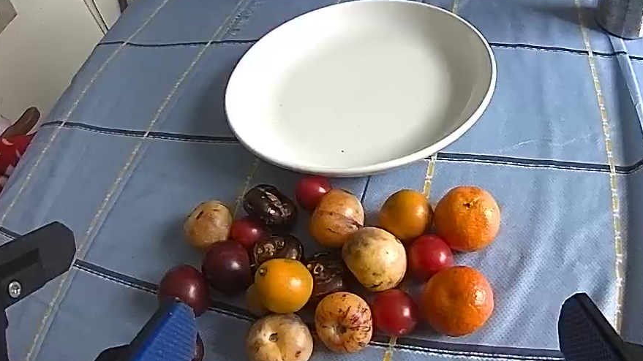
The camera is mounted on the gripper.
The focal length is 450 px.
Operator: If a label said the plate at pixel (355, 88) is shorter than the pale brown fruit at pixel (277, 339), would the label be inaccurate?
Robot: Yes
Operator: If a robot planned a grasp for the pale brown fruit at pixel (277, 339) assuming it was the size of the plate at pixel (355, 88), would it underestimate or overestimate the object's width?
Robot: Overestimate
